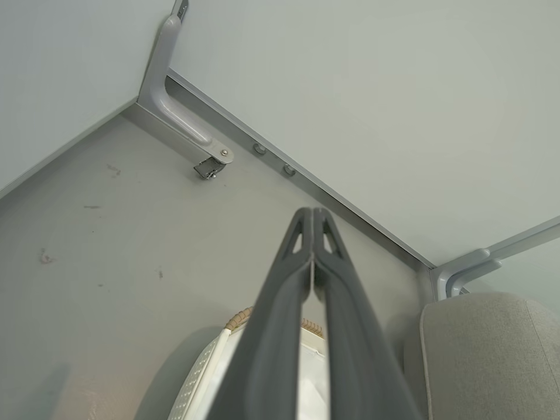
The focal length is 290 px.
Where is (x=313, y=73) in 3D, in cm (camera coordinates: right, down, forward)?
(6.9, -27.3, 55.5)

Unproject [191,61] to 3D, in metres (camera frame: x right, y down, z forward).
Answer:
(-0.183, -0.313, 0.603)

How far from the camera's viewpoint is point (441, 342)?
0.555m

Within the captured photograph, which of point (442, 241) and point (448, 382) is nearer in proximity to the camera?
point (448, 382)

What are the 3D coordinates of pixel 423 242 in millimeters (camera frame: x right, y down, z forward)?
(424, 96, 805)

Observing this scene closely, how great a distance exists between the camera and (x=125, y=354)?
41.7cm

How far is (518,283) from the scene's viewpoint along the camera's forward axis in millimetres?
828

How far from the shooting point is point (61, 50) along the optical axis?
11.47 inches

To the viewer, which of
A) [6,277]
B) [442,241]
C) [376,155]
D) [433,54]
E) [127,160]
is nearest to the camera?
[6,277]

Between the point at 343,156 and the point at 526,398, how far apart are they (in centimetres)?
55.2

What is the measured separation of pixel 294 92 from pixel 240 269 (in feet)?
1.250

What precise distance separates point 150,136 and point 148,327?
1.243ft

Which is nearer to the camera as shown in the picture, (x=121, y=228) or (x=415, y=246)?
(x=121, y=228)

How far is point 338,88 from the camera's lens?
1.842ft

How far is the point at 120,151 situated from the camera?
562mm

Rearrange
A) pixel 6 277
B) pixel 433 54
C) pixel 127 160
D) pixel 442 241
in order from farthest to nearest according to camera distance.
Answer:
pixel 442 241, pixel 127 160, pixel 433 54, pixel 6 277

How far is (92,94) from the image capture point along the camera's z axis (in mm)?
396

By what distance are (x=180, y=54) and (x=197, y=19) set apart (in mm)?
87

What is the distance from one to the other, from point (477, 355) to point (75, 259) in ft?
2.257

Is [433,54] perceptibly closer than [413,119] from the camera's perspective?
Yes

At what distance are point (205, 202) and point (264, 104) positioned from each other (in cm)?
25.1

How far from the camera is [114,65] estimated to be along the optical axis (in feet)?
1.298

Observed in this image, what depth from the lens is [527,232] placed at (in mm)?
694
